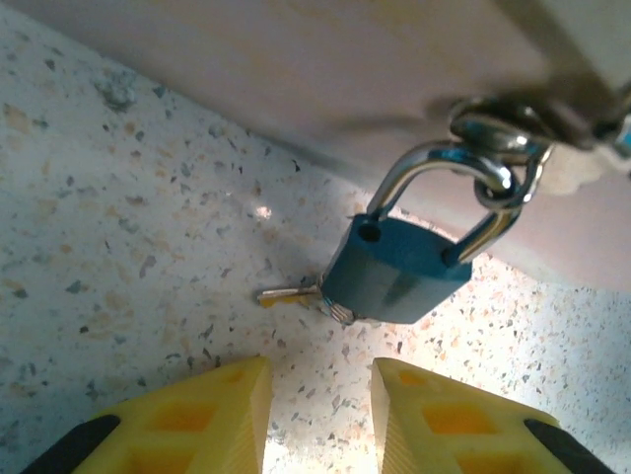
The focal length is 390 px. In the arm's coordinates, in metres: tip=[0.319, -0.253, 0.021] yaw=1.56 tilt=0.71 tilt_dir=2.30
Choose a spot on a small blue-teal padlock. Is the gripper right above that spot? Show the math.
Small blue-teal padlock: pixel (392, 269)
Going straight down, the gripper lands at: (300, 365)
Gap right in the picture ≈ 0.000 m
Gap up in the picture ≈ 0.029 m
Picture right, in the arm's axes = (cos(yaw), sin(yaw)) = (cos(1.56), sin(1.56)) = (0.011, 1.000)
Picture up, in the arm's axes = (-sin(yaw), cos(yaw)) = (-1.000, 0.011)
Move = gap right × picture right + gap up × picture up = 0.000 × (0.011, 1.000) + 0.029 × (-1.000, 0.011) = (-0.029, 0.000) m
Goal = tip + move = (0.319, -0.253) + (-0.029, 0.000) = (0.290, -0.253) m
Length of the move = √((-0.029)² + 0.000²) = 0.029 m
Lined up (within 0.02 m)? 0.029 ≥ 0.02, so no
